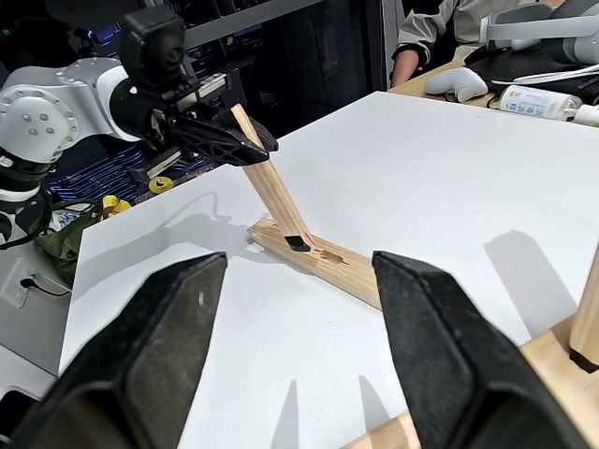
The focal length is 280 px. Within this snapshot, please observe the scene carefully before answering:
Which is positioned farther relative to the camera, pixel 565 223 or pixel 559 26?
pixel 559 26

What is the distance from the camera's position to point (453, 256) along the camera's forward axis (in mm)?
273

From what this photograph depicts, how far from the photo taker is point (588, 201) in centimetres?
27.9

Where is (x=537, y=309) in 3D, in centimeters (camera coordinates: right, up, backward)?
(18.3, -5.2, -21.8)

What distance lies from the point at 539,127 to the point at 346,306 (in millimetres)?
388

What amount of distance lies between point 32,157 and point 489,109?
60.8 cm

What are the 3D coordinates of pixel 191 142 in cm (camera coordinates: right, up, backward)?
(-8.4, 7.6, -22.0)

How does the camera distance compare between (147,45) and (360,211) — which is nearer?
(147,45)

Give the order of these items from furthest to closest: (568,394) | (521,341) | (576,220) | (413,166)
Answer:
1. (413,166)
2. (576,220)
3. (521,341)
4. (568,394)

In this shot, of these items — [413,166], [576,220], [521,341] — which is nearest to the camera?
[521,341]

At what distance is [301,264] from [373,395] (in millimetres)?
142

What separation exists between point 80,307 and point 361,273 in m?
0.356

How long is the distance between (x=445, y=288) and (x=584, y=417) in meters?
0.164

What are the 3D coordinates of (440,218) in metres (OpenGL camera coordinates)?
(0.156, 0.025, -0.315)

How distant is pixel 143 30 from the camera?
0.173 metres

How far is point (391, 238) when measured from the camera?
12.25 inches

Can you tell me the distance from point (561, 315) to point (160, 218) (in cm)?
52.2

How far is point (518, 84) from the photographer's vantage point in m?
0.472

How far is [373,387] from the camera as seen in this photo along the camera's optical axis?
0.679 ft

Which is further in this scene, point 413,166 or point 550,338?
point 413,166

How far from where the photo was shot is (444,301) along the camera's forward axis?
62 mm

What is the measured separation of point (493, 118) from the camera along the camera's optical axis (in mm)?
446

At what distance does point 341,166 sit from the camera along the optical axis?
460 mm
